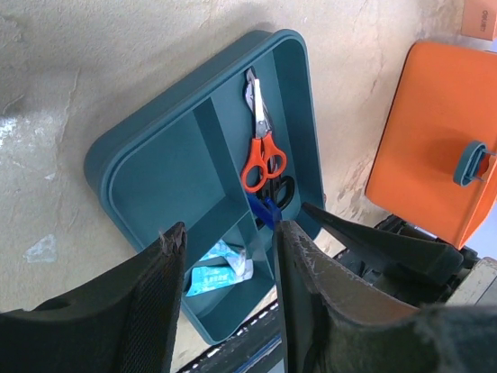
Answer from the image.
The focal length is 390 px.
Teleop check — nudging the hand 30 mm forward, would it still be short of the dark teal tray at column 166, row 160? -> yes
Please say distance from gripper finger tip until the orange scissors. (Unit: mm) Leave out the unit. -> 152
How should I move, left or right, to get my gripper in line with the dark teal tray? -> left
